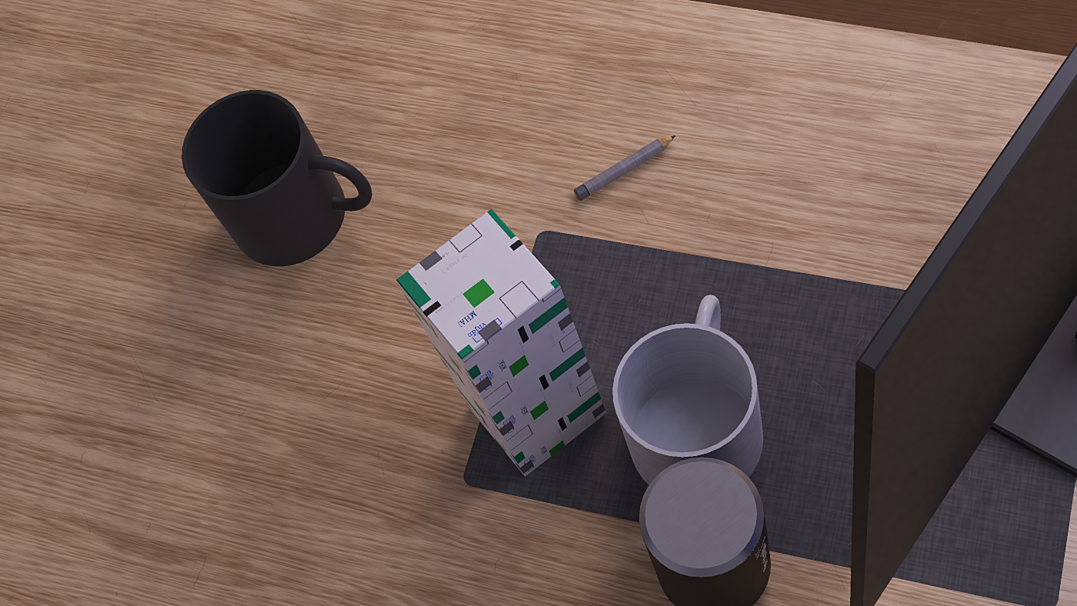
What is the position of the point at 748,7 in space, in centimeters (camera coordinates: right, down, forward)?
(29.5, -41.7, 218.2)

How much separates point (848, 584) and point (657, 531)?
0.514 feet

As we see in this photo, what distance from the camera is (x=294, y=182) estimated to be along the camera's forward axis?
109.3cm

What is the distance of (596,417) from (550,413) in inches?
2.48

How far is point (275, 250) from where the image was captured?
114.7 centimetres

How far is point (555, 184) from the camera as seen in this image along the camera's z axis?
1160mm

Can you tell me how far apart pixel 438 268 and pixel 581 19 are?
1.255 feet

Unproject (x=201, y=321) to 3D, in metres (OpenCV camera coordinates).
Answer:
(-0.252, 0.014, 1.162)

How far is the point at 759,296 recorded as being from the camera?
3.580 ft

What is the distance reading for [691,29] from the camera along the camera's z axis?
3.936 feet

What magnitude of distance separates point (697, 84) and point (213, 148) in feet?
1.20

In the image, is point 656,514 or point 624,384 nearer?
point 656,514

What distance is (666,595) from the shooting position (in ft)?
3.29

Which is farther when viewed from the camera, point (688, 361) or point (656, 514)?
point (688, 361)

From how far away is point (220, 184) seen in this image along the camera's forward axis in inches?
45.97

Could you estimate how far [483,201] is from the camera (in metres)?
1.17
